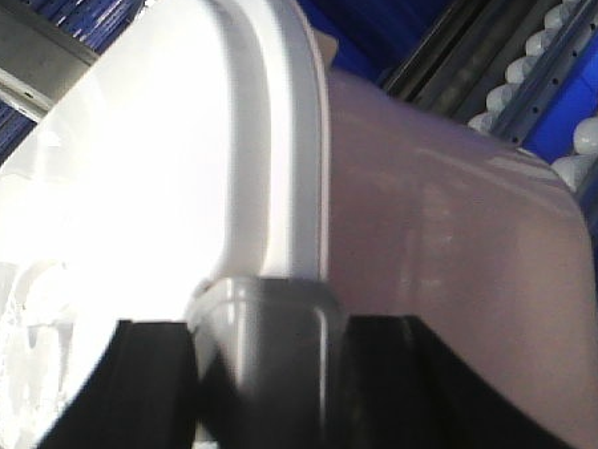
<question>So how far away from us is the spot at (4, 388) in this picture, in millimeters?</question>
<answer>203</answer>
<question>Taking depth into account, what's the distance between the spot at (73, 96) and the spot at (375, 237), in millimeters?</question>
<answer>115</answer>
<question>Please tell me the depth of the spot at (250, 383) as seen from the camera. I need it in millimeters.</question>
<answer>102</answer>
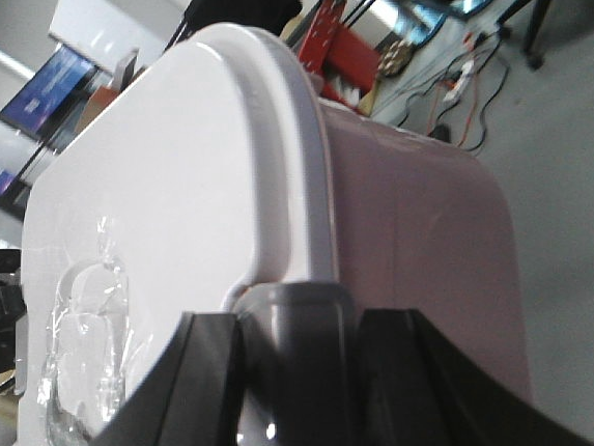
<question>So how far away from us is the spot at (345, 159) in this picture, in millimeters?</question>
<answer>164</answer>
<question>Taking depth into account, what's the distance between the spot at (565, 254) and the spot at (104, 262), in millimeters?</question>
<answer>1320</answer>
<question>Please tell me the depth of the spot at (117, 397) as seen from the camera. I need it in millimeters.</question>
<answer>199</answer>
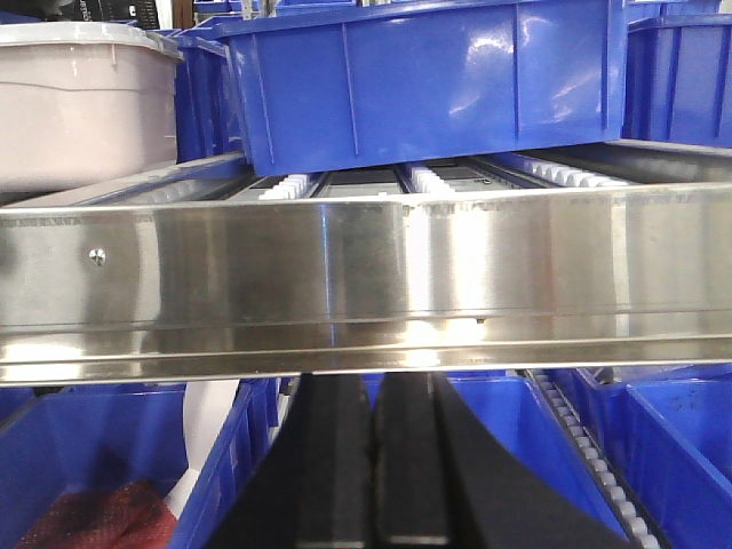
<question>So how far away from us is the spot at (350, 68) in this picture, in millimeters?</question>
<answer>637</answer>
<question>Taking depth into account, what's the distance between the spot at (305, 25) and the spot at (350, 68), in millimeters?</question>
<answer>65</answer>
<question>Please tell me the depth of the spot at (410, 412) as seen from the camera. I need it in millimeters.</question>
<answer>97</answer>
